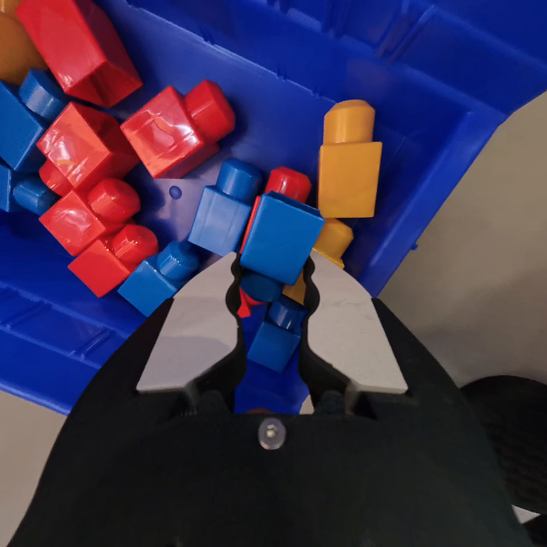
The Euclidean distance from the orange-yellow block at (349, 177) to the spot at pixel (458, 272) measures 12.0 cm.
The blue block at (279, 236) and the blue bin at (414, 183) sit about 7.1 cm from each other.
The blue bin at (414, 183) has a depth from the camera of 11.2 cm.
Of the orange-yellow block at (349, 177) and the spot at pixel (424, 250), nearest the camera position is the orange-yellow block at (349, 177).
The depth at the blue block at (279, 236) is 11.0 cm.
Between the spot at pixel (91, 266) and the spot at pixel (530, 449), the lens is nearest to the spot at pixel (91, 266).
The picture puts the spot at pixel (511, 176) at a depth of 14.5 cm.
